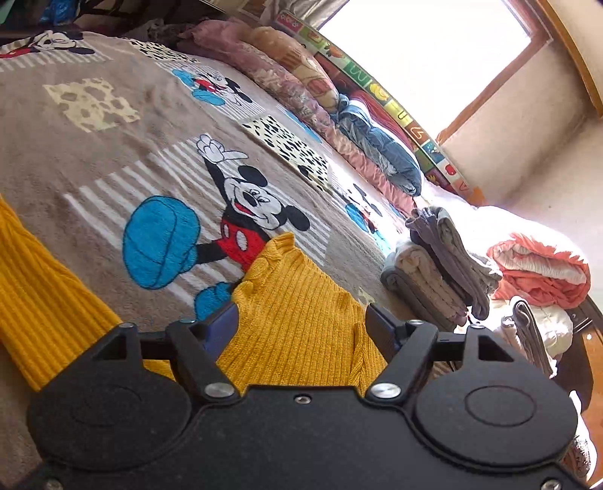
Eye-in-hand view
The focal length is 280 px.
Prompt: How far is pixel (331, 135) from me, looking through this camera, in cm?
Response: 115 centimeters

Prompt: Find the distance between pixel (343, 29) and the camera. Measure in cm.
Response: 130 centimeters

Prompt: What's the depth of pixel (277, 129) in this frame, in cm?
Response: 81 centimeters

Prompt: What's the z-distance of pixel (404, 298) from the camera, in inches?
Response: 22 inches

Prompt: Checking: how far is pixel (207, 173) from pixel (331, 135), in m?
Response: 0.89 meters

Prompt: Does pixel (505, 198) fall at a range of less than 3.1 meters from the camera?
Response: yes

